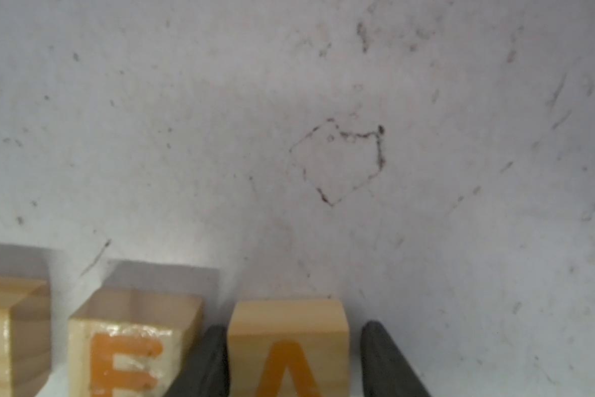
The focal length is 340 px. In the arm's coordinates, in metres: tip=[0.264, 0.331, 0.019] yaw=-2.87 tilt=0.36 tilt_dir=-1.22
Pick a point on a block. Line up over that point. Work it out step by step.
Block: at (289, 373)
Going straight down, the gripper lands at: (294, 343)
Offset right in the image ≈ -0.001 m
Offset up in the image ≈ 0.000 m
Image right, in the arm's axes = (cos(yaw), sin(yaw)) = (cos(-2.87), sin(-2.87)) = (-0.963, -0.268)
Image up, in the arm's axes = (-sin(yaw), cos(yaw)) = (0.268, -0.963)
Move = offset right × image right + offset up × image up = -0.001 × (-0.963, -0.268) + 0.000 × (0.268, -0.963) = (0.001, 0.000) m
New position = tip + move = (0.264, 0.331) + (0.001, 0.000) = (0.265, 0.331) m
Length of the move = √(0.001² + 0.000²) = 0.001 m
Lined up before moving (within 0.02 m)? 0.001 < 0.02, so yes
